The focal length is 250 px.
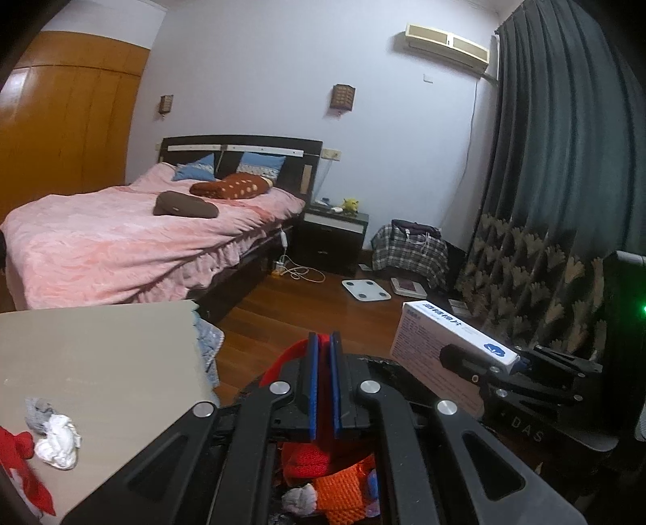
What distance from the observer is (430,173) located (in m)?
1.868

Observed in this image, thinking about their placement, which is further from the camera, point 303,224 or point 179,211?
point 303,224

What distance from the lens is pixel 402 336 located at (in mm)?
199

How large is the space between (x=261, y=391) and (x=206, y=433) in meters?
0.025

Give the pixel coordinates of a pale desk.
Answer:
(101, 355)

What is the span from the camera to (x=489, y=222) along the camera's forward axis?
59.24 inches

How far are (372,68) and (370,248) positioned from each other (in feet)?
5.562

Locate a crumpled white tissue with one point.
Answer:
(59, 442)

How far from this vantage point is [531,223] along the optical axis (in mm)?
972

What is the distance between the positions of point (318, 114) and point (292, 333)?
183.3cm

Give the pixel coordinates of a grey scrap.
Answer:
(38, 416)

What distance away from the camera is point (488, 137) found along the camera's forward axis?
160.7 cm

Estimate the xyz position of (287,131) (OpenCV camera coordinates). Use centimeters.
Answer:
(-31.7, -129.9, 194.9)

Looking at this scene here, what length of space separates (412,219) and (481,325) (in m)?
1.075

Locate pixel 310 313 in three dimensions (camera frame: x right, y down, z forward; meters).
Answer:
(-0.071, 0.214, 1.381)

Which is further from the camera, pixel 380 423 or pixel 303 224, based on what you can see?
pixel 303 224

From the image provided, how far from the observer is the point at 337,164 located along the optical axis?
6.535ft

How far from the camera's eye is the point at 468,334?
0.152m

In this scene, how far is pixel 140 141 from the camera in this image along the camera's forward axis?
220.7cm

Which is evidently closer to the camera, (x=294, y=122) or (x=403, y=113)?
(x=403, y=113)
